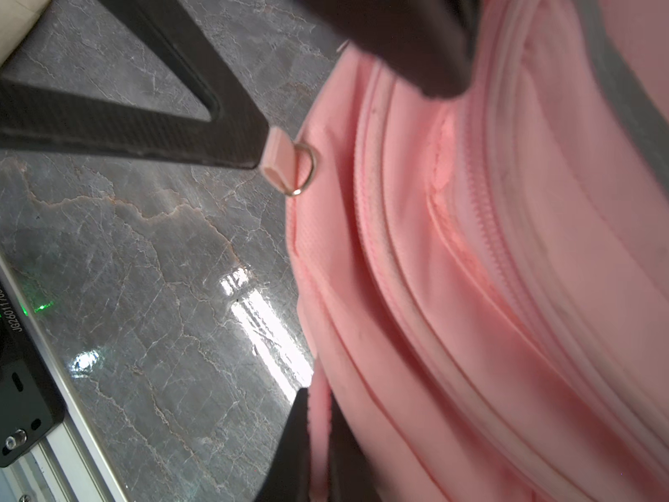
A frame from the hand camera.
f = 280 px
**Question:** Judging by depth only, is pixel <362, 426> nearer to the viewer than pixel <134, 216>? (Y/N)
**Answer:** Y

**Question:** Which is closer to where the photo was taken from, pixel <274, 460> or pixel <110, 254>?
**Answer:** pixel <274, 460>

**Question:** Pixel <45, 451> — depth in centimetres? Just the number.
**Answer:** 22

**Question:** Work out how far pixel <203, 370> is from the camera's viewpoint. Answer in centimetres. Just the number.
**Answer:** 21

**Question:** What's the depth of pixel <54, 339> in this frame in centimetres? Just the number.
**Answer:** 22

